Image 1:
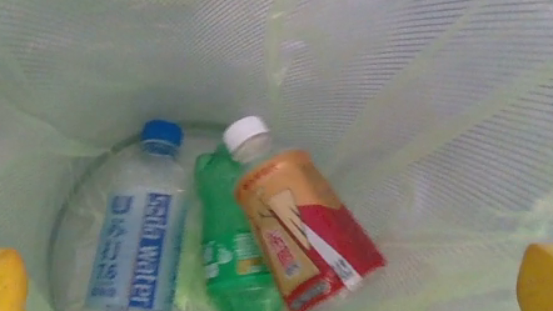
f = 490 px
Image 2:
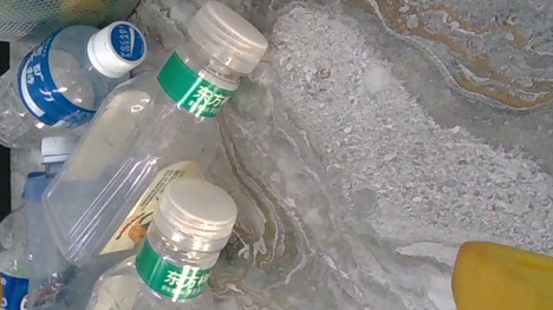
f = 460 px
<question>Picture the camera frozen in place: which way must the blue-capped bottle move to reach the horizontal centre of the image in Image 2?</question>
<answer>right</answer>
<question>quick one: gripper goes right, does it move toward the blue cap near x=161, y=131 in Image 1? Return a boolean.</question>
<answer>false</answer>
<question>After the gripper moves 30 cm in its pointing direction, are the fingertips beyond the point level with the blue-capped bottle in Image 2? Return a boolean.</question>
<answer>true</answer>
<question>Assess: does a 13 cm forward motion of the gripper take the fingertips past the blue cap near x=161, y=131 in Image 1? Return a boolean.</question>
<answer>false</answer>
